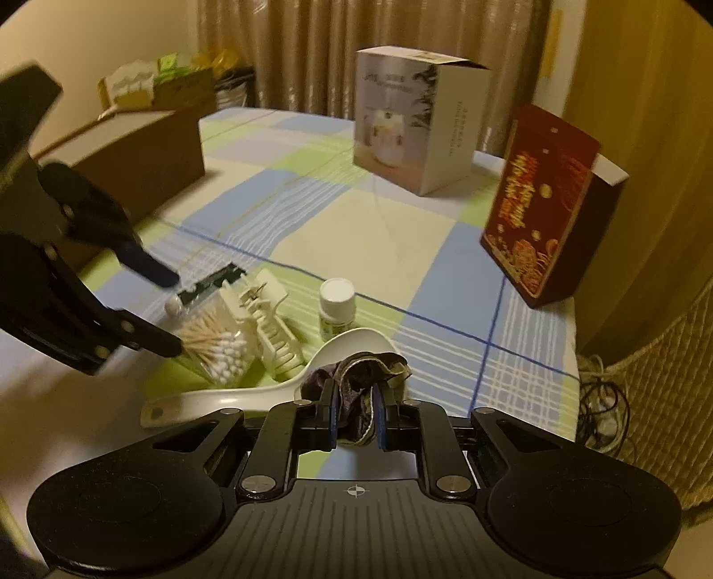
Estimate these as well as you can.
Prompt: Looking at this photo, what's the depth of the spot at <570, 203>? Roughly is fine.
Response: 20 cm.

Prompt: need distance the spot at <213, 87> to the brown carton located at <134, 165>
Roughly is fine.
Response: 114 cm.

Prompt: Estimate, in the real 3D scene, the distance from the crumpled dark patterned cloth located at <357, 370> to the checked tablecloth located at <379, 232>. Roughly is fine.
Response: 25 cm.

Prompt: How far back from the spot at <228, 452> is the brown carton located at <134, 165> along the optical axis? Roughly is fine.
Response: 24 cm.

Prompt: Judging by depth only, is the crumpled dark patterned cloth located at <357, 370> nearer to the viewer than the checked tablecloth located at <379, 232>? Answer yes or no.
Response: Yes.

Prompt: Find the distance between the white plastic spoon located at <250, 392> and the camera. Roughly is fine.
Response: 20 cm.

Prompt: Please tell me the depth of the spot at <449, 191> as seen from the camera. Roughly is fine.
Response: 42 cm.

